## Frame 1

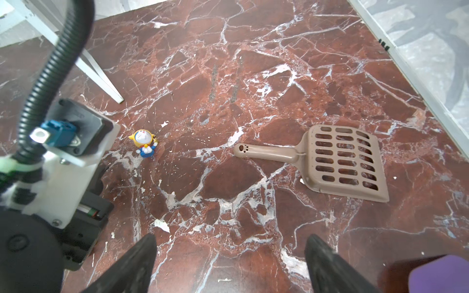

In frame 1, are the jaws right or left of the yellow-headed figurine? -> right
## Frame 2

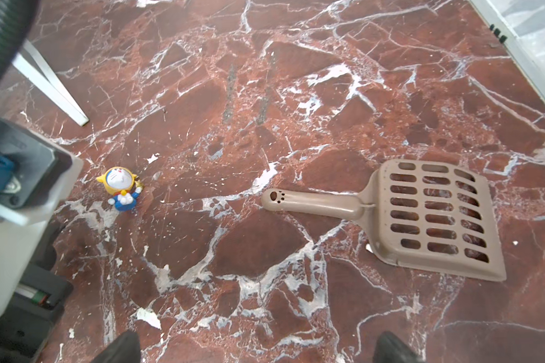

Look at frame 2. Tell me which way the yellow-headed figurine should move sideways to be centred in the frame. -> right
